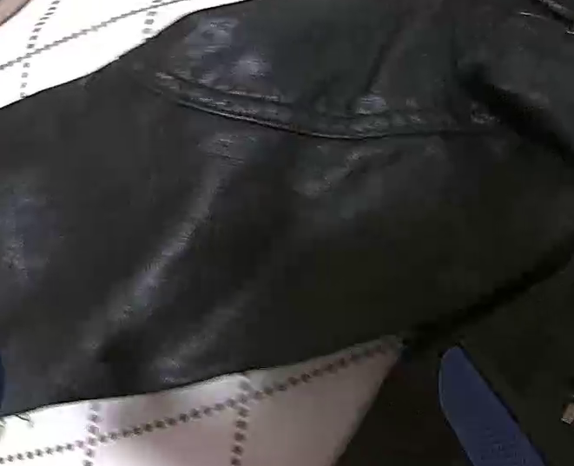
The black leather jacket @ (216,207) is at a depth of six inches.
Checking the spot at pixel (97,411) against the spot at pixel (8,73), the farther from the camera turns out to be the spot at pixel (8,73).
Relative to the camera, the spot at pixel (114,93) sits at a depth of seven inches.
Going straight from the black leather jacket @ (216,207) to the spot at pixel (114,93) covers two inches.
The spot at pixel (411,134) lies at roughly seven inches from the camera.
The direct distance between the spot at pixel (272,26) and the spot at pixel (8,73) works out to five inches.
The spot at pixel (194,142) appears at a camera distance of seven inches.
